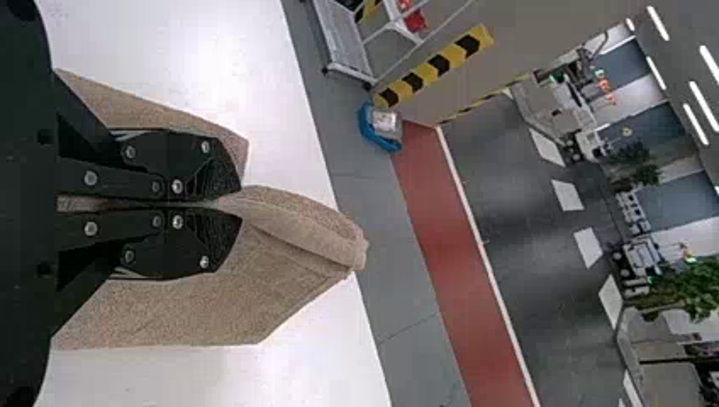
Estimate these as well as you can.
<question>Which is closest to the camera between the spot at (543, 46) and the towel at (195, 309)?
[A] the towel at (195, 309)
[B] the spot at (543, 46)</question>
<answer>[A]</answer>
